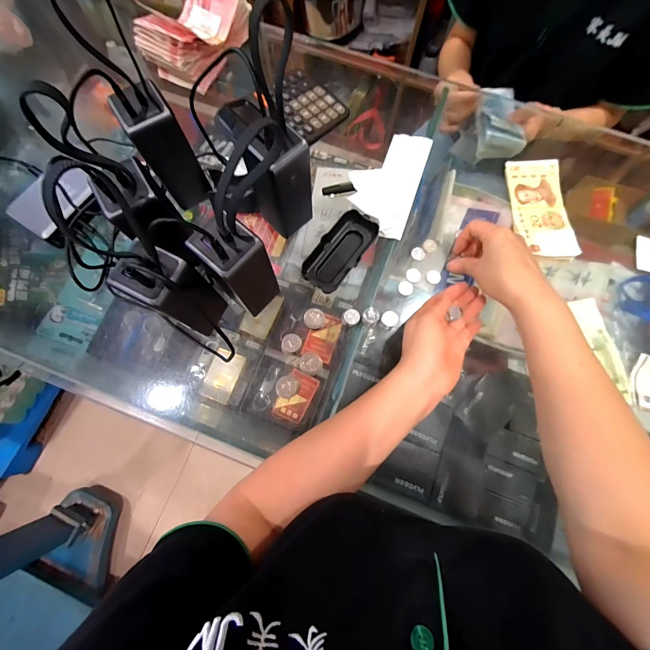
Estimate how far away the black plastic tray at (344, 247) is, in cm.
39.0
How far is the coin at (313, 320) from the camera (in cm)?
36.9
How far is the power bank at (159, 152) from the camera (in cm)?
34.1
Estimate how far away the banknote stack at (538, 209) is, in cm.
41.8
